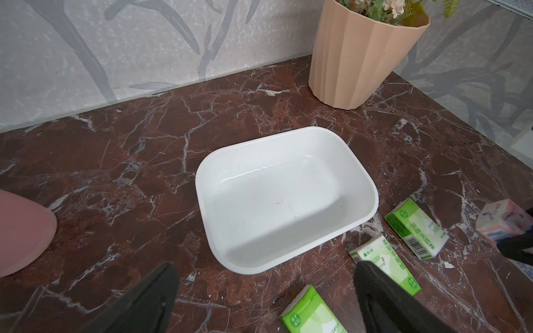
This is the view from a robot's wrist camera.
gripper translation to the green packet at (308,316) = Right: 1.9in / down: 6.0in / forward: 2.2in
approach-axis distance from the fingertips to the box at (424,237) = 5.6in
sideways offset of the box at (424,237) from fingertips = Right: 9.5in
